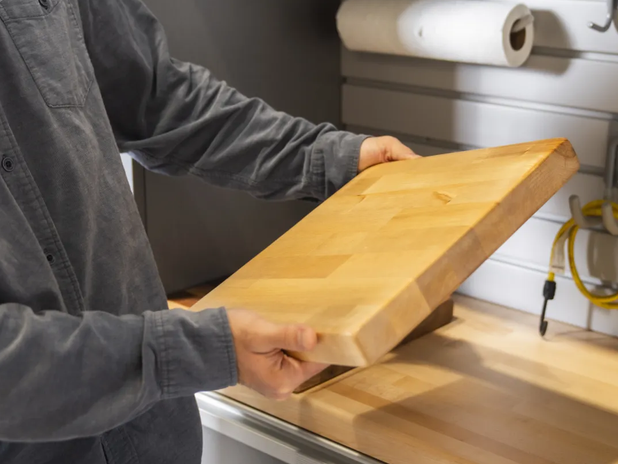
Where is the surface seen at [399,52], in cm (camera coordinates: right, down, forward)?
(16, -31, 160)

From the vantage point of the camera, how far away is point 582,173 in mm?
1482

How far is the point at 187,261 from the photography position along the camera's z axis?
1637 millimetres

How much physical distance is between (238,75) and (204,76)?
410mm

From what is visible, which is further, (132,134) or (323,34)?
(323,34)

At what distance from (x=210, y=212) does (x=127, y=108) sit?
1.55ft

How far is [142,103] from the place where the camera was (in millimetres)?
1191

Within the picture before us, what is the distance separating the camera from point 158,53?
3.92 ft

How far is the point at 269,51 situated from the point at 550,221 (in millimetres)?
580

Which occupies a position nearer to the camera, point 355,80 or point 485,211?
point 485,211

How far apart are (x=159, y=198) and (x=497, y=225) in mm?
785

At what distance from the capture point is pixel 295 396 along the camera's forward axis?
4.17ft

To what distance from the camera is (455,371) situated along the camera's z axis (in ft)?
4.48

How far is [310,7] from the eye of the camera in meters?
1.73

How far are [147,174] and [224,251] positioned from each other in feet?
0.79

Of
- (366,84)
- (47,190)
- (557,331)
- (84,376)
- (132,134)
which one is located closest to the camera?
(84,376)

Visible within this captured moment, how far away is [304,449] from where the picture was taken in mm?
1280

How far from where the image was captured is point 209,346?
32.5 inches

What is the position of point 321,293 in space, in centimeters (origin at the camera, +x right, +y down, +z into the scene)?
(1, 6, 88)

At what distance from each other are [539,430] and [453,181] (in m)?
0.37

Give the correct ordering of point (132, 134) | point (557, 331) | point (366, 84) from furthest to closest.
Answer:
point (366, 84) > point (557, 331) > point (132, 134)

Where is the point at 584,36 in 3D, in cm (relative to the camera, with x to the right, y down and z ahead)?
(43, -30, 143)
